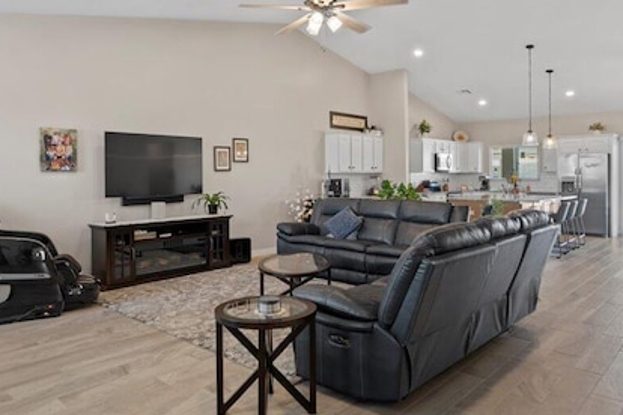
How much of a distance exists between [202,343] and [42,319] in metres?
1.81

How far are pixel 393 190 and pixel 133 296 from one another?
4.03 m

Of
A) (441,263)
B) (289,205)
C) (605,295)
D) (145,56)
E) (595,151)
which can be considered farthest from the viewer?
(595,151)

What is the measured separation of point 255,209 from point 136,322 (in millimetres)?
3332

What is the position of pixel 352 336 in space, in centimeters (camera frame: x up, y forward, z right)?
(-73, 271, 23)

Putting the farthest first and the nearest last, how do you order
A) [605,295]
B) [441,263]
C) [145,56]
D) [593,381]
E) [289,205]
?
[289,205]
[145,56]
[605,295]
[593,381]
[441,263]

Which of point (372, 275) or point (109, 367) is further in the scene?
point (372, 275)

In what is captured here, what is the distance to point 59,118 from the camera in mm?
5269

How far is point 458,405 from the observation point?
8.98 ft

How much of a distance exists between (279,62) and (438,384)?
5853mm

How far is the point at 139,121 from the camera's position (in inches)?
235

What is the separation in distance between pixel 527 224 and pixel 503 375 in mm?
1069

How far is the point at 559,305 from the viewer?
4.71 m

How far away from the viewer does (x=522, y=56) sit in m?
7.76

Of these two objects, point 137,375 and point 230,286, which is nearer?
point 137,375

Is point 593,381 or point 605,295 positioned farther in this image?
point 605,295

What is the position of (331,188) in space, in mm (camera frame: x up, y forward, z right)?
(344, 8359, 352)

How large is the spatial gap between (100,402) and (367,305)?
1676 millimetres

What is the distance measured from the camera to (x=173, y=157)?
6.25 m

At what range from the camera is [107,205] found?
226 inches

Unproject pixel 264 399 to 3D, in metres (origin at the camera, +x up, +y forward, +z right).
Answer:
(-0.94, 2.36, -0.24)

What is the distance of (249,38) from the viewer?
7.10 meters

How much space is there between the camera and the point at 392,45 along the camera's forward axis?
7898 millimetres
